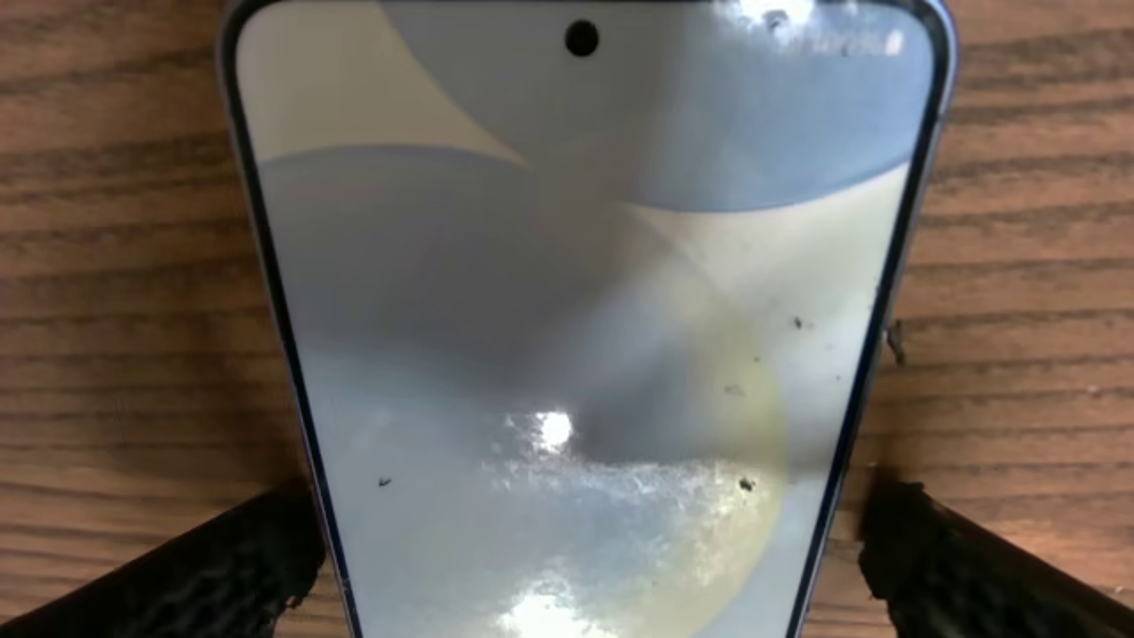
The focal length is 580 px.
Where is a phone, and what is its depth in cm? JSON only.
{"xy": [585, 192], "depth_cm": 6.6}
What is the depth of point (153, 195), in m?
0.072
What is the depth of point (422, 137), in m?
0.064
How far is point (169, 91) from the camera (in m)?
0.067
